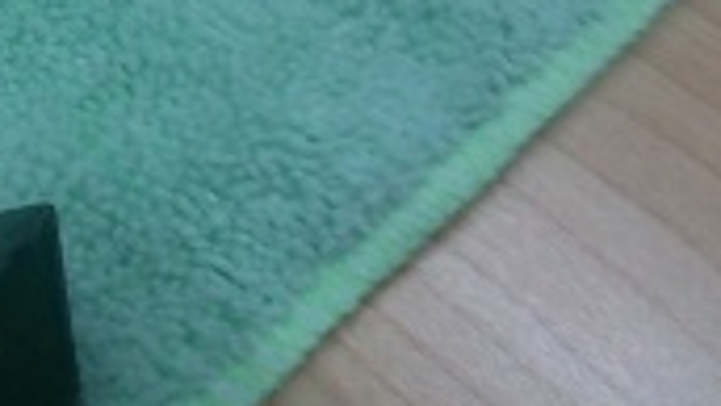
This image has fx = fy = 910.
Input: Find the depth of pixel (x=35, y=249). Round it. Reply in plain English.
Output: It's roughly 8 cm from the lens.
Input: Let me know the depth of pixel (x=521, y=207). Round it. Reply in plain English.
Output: Looks like 11 cm.
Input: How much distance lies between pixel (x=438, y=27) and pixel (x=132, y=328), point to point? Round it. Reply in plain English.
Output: Close to 5 cm.
